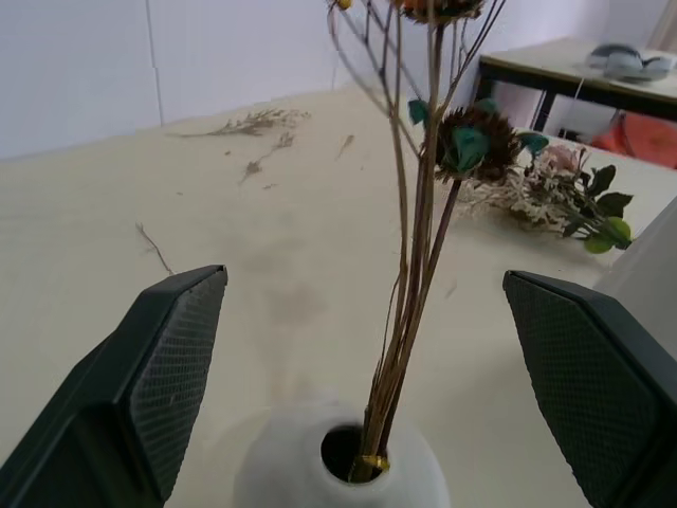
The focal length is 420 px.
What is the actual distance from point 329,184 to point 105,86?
0.311m

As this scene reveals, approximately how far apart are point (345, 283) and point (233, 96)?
47.7 centimetres

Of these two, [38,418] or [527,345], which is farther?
[527,345]

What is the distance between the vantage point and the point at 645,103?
1.075 m

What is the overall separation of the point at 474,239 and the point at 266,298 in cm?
21.4

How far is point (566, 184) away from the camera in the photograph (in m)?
0.391

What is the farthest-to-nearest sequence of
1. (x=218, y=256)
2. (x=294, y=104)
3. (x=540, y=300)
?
(x=294, y=104), (x=218, y=256), (x=540, y=300)

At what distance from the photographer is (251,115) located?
0.655m

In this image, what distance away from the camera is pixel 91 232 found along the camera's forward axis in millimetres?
356

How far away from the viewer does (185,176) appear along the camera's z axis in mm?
460

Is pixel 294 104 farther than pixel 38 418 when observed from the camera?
Yes

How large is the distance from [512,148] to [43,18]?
53.1cm

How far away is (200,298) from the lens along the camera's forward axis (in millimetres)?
86

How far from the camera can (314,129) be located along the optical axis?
0.623 meters

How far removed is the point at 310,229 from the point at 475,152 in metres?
0.277

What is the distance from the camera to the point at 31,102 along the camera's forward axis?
1.514ft

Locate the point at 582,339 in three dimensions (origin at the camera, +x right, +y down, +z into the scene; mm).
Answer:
(43, 14, 72)

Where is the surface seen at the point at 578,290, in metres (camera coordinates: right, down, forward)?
(0.046, 0.006, 0.079)

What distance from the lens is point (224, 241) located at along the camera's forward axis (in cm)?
36.0

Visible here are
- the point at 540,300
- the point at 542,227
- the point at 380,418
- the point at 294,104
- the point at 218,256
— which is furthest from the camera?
the point at 294,104

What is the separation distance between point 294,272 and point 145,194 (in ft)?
0.641

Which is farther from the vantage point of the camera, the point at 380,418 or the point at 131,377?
the point at 380,418

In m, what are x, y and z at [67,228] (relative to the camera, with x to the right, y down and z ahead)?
(-0.232, -0.025, 0.359)
